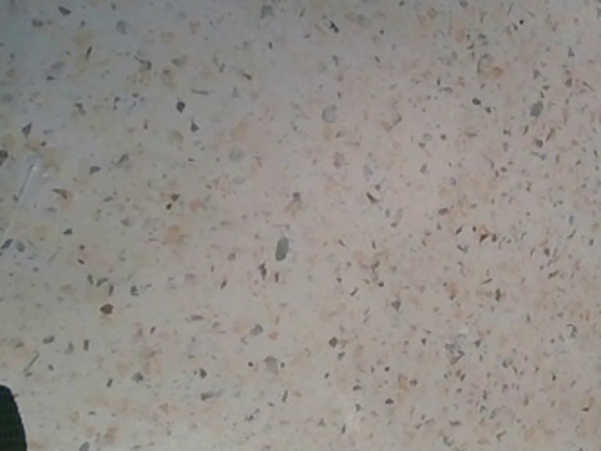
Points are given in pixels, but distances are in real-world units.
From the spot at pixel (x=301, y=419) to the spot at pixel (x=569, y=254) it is 4 inches.
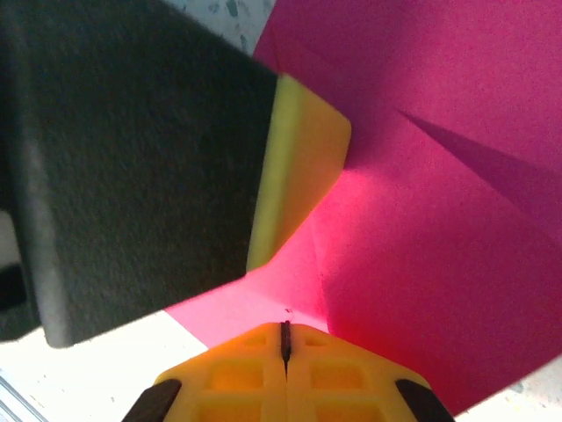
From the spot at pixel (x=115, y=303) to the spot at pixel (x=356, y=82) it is 3 inches.
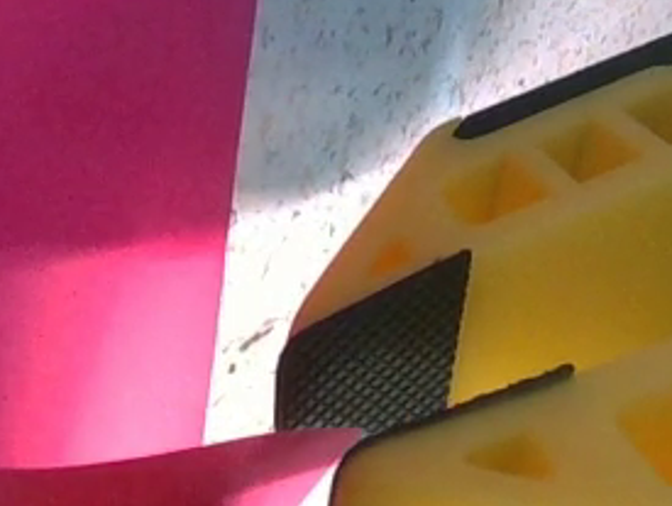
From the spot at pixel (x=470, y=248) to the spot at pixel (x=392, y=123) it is 3 inches.
